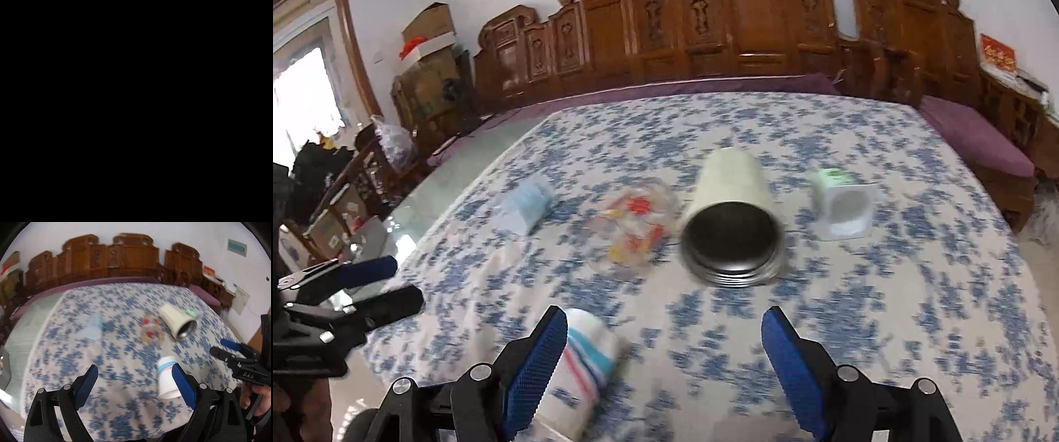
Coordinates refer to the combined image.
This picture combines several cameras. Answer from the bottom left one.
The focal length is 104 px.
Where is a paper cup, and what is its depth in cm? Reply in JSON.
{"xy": [167, 380], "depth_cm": 19.1}
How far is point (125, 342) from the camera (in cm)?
31.4
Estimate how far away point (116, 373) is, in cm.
24.3
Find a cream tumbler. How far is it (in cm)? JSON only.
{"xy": [177, 323], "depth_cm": 28.8}
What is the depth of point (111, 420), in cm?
16.3
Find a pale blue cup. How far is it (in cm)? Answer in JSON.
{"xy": [94, 327], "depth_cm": 28.3}
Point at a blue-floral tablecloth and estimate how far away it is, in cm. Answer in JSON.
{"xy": [118, 351], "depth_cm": 29.1}
